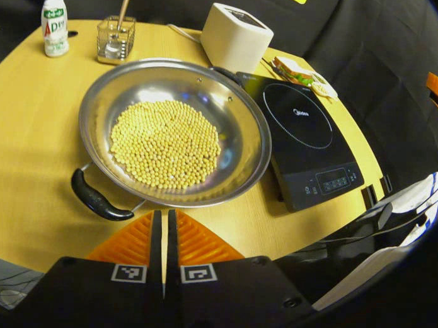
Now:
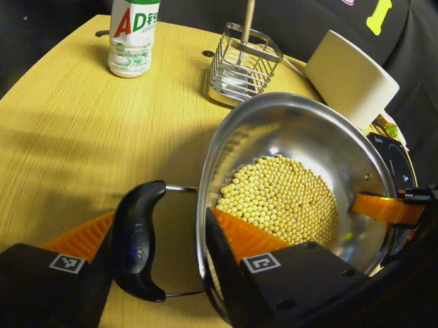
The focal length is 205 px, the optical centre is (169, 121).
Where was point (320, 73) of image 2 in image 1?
[207, 36]
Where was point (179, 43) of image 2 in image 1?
[94, 33]
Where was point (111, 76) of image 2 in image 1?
[46, 57]
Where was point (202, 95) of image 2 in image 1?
[97, 61]
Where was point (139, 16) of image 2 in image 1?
[53, 24]
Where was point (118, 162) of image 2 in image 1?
[40, 90]
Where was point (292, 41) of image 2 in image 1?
[198, 17]
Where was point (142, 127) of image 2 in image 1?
[55, 76]
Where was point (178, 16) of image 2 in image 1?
[105, 13]
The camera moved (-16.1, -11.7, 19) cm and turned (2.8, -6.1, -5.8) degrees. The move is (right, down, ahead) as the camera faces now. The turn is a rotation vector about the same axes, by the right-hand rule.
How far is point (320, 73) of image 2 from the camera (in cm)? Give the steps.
In image 1: (207, 36)
Lens distortion: too large to triangulate
Depth ~ 37.8 cm
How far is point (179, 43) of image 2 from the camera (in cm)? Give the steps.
In image 1: (94, 33)
Lens distortion: too large to triangulate
Depth ~ 39.5 cm
